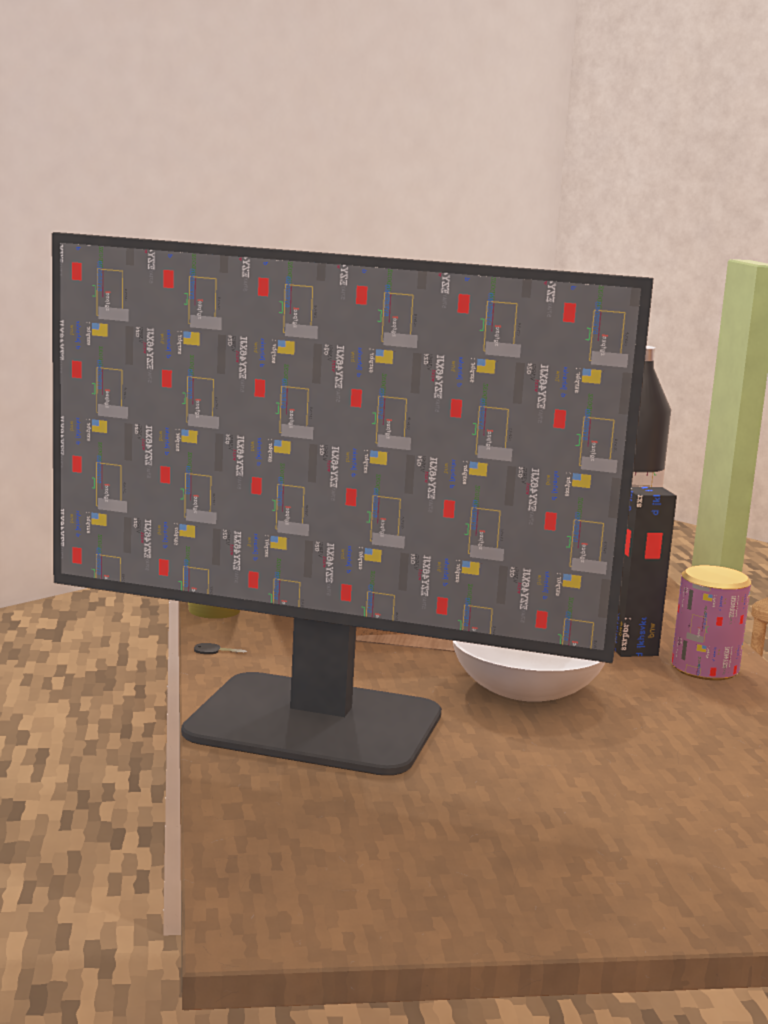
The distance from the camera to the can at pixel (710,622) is 4.8 ft.
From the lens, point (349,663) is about 4.2 ft away.
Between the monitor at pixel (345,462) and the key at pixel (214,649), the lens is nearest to the monitor.
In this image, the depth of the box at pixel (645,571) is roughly 4.9 ft.
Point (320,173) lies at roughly 15.1 ft from the camera.
